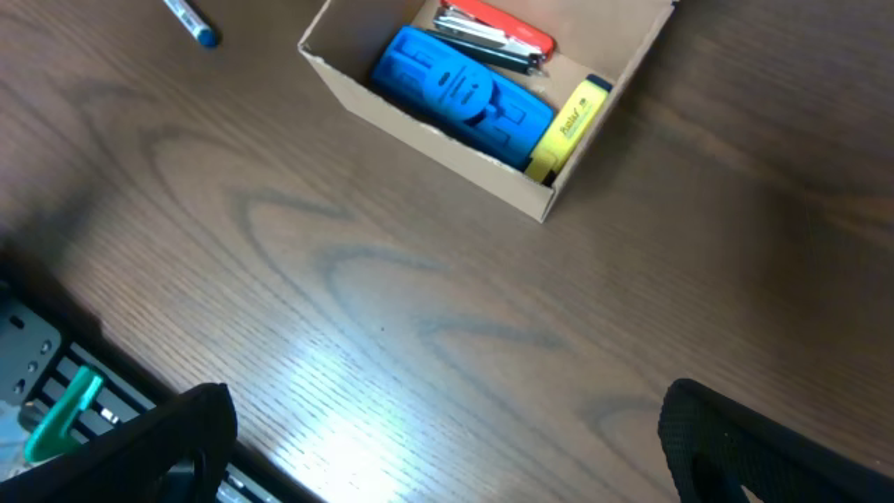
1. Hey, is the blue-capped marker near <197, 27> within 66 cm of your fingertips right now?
yes
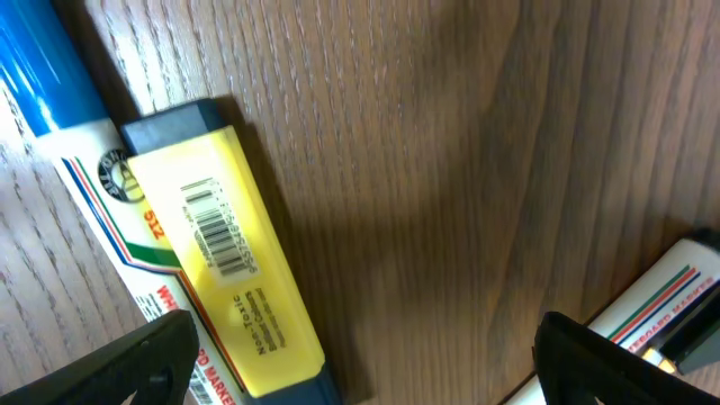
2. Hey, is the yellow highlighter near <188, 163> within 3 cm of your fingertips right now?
no
